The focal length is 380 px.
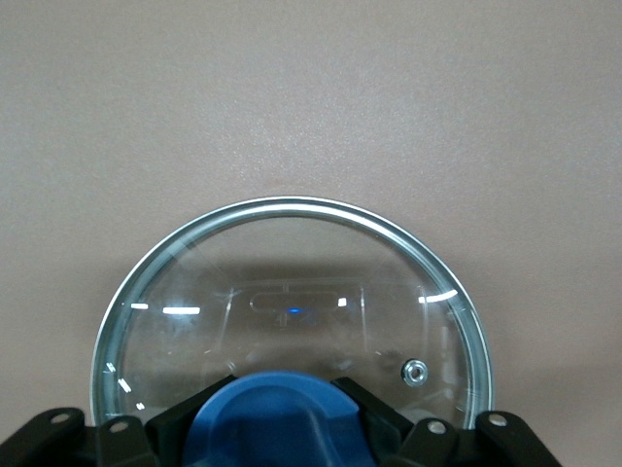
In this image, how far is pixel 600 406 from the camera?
0.177 metres

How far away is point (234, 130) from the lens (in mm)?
161

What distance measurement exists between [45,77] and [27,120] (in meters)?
0.019

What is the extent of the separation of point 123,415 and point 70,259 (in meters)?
0.084

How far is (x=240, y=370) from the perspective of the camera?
17.9 centimetres

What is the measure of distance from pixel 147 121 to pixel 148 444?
12.4 centimetres

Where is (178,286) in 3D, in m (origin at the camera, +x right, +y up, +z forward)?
(-0.062, -0.022, 0.172)

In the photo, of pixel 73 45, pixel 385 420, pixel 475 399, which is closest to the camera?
pixel 385 420

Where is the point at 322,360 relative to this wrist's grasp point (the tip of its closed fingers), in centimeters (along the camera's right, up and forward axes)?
(1.4, 0.4, 1.4)

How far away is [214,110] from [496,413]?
15.1cm

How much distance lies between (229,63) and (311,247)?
8.6cm

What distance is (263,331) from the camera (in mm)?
176

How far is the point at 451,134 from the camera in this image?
0.165 metres

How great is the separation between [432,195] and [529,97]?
60mm

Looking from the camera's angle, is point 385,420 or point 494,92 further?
point 494,92

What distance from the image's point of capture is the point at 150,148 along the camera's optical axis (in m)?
0.160

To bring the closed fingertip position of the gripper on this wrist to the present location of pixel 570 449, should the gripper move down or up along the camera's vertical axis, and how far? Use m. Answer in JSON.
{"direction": "down", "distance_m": 0.038}

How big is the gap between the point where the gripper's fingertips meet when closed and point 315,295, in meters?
0.039

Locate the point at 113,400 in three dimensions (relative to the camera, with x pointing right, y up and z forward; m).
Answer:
(-0.094, -0.076, 0.174)

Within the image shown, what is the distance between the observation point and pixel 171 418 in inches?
4.42

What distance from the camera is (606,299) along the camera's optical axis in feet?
0.568

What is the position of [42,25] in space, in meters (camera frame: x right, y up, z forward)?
(-0.112, 0.088, 0.155)

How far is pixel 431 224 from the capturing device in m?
0.168

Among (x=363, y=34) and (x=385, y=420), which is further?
(x=363, y=34)

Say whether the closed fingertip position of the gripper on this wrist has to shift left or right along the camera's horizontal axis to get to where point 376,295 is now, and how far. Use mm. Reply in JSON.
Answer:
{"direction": "right", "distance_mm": 39}

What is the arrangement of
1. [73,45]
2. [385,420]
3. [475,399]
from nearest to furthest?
1. [385,420]
2. [73,45]
3. [475,399]
